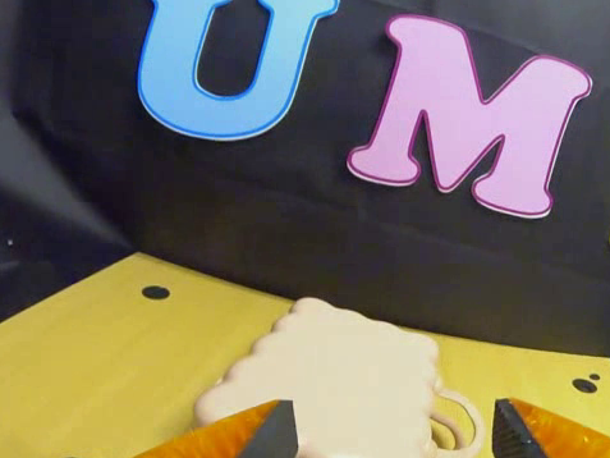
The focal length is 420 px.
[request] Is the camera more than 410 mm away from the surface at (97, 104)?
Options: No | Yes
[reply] Yes
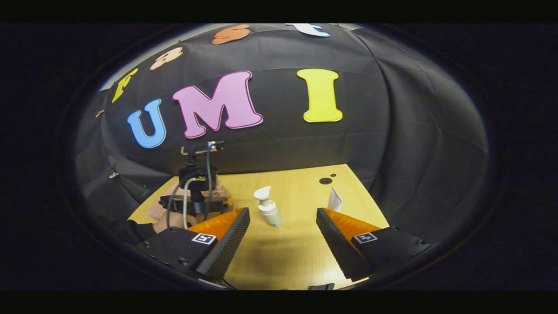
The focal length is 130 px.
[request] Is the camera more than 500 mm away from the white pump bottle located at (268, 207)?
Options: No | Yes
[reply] No
